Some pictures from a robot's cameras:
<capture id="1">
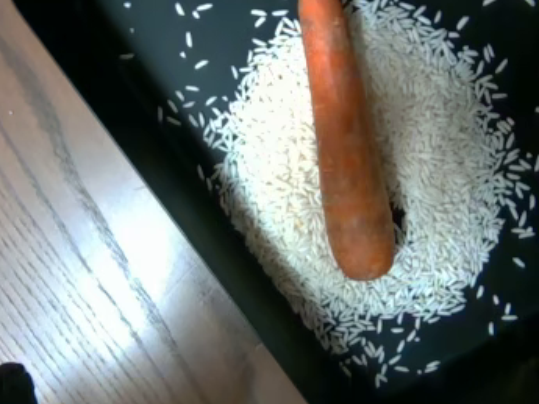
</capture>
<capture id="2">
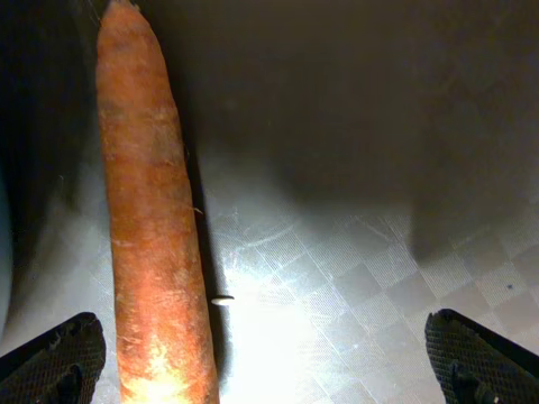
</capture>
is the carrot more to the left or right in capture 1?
right

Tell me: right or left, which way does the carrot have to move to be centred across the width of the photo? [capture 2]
right

